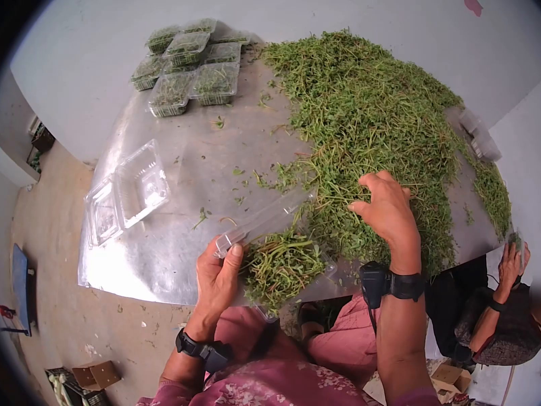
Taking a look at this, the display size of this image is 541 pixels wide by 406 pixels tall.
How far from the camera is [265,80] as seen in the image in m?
0.504

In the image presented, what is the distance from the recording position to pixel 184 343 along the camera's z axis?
248 millimetres

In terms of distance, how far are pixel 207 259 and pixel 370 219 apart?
227 mm

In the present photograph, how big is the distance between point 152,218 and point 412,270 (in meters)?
0.436

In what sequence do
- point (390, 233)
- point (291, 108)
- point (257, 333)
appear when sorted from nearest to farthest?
point (390, 233)
point (257, 333)
point (291, 108)

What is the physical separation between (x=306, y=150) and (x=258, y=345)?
16.69 inches

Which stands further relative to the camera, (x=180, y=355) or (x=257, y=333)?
(x=257, y=333)

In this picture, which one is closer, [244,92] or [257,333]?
[257,333]

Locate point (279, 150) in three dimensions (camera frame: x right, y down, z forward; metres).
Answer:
(0.018, -0.108, 0.419)

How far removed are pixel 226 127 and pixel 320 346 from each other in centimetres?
50.5

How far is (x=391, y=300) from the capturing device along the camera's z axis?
23.9 cm

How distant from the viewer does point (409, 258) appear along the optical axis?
21.4cm

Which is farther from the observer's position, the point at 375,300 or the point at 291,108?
the point at 291,108

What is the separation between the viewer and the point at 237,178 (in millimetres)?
388

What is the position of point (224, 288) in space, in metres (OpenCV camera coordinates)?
(-0.063, 0.112, 0.254)

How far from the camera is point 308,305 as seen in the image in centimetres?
65.4

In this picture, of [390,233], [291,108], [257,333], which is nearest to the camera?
[390,233]

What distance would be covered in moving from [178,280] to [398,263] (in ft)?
1.130

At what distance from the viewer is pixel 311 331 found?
1.863 ft

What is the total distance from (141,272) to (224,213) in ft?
0.650

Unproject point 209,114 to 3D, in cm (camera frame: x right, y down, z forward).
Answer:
(-14.8, -20.7, 44.3)

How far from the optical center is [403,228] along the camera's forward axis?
0.731ft

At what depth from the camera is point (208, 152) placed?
40.3cm
